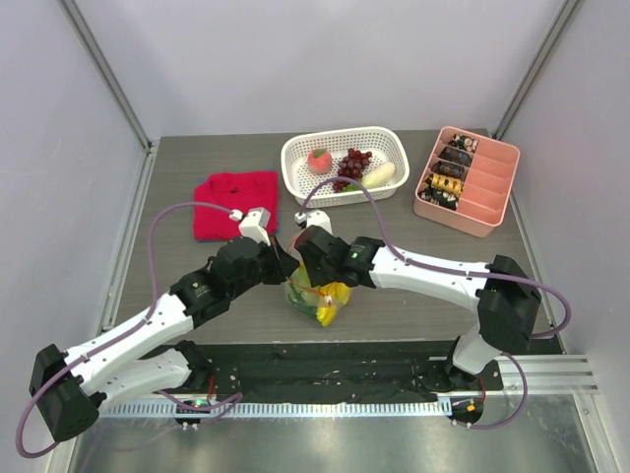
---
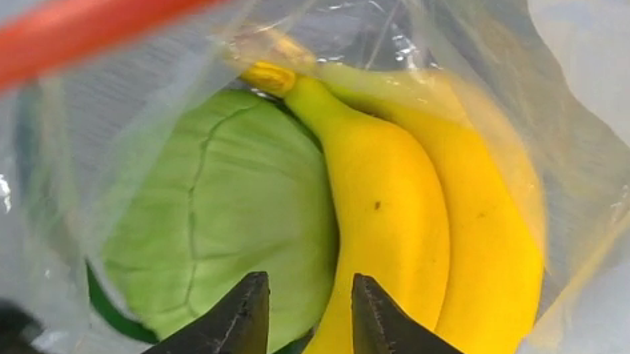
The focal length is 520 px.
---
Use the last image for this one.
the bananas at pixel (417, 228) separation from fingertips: 4.4 centimetres
